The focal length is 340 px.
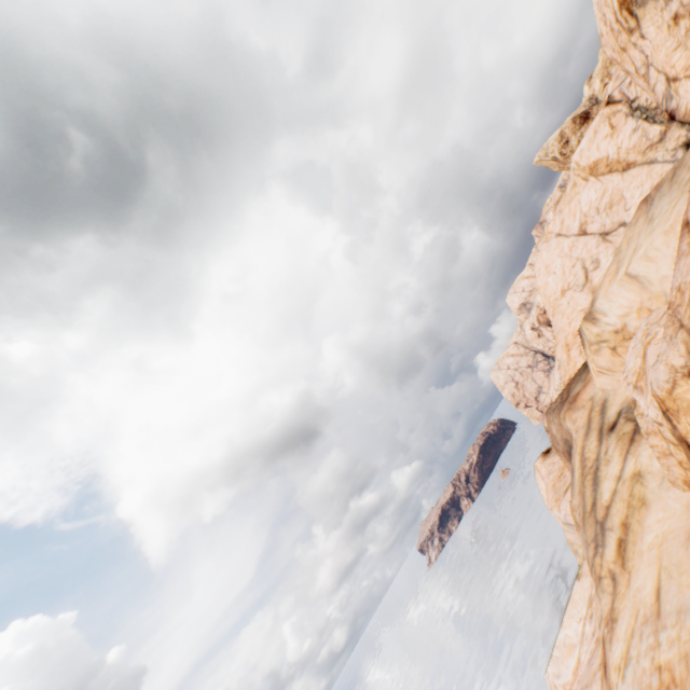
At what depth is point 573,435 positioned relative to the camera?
11727 millimetres

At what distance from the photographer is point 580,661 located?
1415 centimetres

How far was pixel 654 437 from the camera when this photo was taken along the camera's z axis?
22.5 feet

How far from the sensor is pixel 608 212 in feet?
58.5

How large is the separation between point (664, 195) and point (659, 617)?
795cm

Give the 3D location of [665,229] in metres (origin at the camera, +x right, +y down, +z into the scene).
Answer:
(6.01, -2.17, 6.46)

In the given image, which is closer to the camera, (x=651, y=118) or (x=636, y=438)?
(x=636, y=438)

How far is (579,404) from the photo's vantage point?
1200cm

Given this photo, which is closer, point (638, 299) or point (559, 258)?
point (638, 299)

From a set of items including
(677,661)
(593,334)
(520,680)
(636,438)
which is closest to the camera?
(677,661)

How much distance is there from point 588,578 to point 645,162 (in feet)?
60.9

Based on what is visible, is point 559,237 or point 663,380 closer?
point 663,380

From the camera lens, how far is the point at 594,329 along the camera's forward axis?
9.20 metres

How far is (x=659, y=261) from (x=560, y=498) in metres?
21.4

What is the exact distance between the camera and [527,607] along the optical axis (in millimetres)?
65125

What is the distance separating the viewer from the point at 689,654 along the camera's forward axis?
4.55 meters

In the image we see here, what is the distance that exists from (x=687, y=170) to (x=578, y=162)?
47.0 ft

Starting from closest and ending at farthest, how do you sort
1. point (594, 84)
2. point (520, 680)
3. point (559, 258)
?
1. point (559, 258)
2. point (520, 680)
3. point (594, 84)

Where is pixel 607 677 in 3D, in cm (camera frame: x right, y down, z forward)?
(488, 619, 642)

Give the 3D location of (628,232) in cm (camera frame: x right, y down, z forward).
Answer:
(695, -277, 848)

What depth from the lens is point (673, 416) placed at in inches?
240

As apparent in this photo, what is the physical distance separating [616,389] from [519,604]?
82.4 m

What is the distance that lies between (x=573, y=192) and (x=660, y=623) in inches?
876
